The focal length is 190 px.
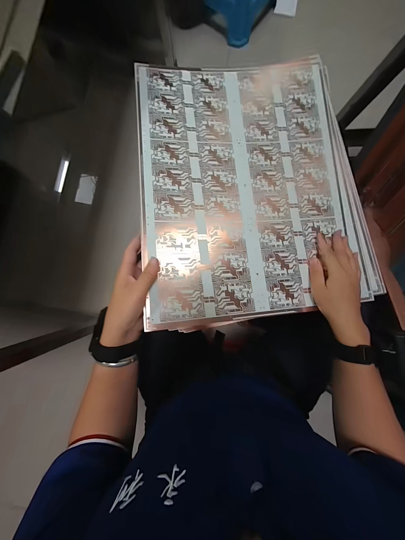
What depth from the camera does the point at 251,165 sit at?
0.367 meters

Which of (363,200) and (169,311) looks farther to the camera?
(363,200)

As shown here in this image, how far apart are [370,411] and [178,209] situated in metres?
0.418

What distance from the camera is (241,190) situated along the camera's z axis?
0.356 meters

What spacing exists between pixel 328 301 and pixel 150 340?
0.345 meters

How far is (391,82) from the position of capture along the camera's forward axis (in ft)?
1.673

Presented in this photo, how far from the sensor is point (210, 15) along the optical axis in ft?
3.009

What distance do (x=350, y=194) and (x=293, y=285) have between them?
0.216 m

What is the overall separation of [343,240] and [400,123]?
14.32 inches

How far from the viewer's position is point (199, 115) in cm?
37.0

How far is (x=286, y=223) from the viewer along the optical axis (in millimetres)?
357

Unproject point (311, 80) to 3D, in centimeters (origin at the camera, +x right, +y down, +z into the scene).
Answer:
(21.8, -37.9, 38.7)

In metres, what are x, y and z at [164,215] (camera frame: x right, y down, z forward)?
(-0.063, -0.091, 0.319)

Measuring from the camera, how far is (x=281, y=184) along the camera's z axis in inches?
14.49

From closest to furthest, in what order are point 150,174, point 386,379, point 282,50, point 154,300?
point 154,300 < point 150,174 < point 386,379 < point 282,50

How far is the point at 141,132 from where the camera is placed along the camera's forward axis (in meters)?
0.343

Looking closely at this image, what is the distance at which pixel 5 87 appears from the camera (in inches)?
10.89

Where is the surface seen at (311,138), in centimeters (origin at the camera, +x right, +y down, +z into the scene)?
(21.4, -25.8, 37.8)

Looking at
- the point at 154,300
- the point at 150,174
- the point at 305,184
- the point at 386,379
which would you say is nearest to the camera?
the point at 154,300

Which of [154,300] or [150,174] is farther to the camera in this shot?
[150,174]

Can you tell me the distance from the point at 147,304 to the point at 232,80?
1.527 feet

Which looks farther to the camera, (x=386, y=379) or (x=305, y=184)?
(x=386, y=379)

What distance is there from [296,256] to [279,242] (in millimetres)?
40
